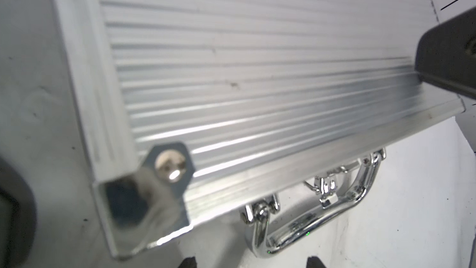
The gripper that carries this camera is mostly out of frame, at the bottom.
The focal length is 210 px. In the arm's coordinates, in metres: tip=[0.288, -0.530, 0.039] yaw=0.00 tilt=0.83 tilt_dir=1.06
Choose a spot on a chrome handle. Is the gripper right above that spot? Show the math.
Chrome handle: pixel (310, 227)
Spot straight below the gripper: (227, 256)
Offset right in the image ≈ 0.056 m
Offset up in the image ≈ 0.010 m
Image right, in the arm's axes = (cos(yaw), sin(yaw)) = (cos(0.00), sin(0.00)) = (1.000, 0.000)
Image up, in the arm's axes = (-sin(yaw), cos(yaw)) = (0.000, 1.000)
Move = offset right * image right + offset up * image up = 0.056 * (1.000, 0.000) + 0.010 * (0.000, 1.000) = (0.056, 0.010) m
New position = tip + move = (0.288, -0.530) + (0.056, 0.010) = (0.344, -0.520) m
Distance to move = sqrt(0.056^2 + 0.010^2) = 0.057 m
Lined up (within 0.02 m)? 0.057 >= 0.02, so no
